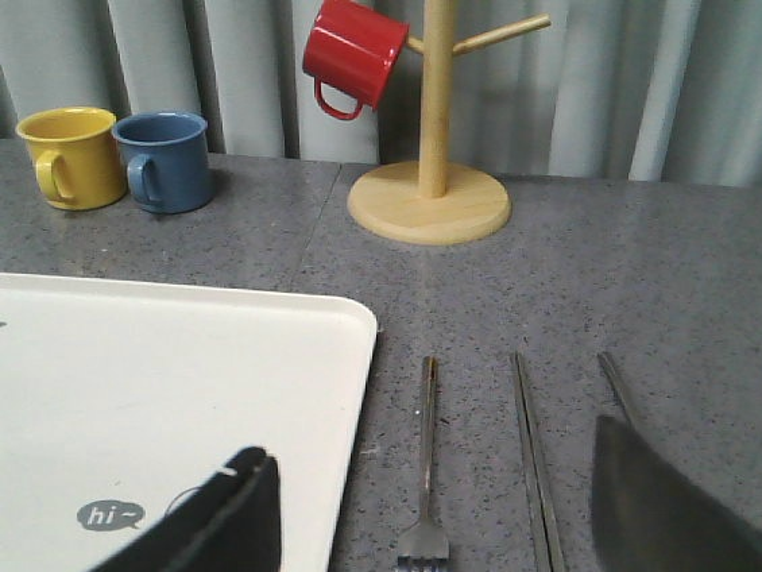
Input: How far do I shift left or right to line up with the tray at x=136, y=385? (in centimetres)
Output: 18.0 to the left
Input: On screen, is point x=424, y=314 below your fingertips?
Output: no
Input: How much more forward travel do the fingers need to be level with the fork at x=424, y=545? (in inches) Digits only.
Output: 6.4
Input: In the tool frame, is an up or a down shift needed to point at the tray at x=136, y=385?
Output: down
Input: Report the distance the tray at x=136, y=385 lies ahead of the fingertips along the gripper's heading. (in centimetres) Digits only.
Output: 26.1
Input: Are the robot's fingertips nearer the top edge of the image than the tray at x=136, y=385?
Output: no
